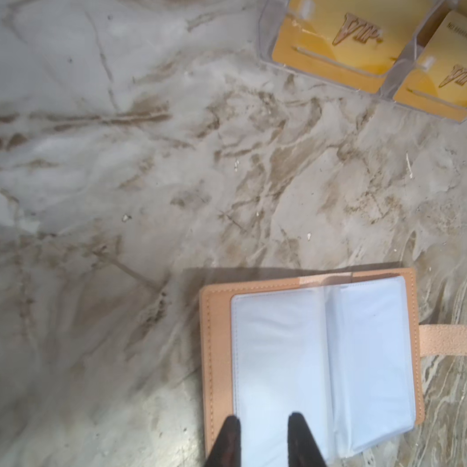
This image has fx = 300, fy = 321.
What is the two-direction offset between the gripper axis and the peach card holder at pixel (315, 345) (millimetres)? right by 30 millimetres and down by 34 millimetres
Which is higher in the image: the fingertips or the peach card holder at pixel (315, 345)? the peach card holder at pixel (315, 345)
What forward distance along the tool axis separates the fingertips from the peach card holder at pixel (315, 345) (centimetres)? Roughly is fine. 7 centimetres
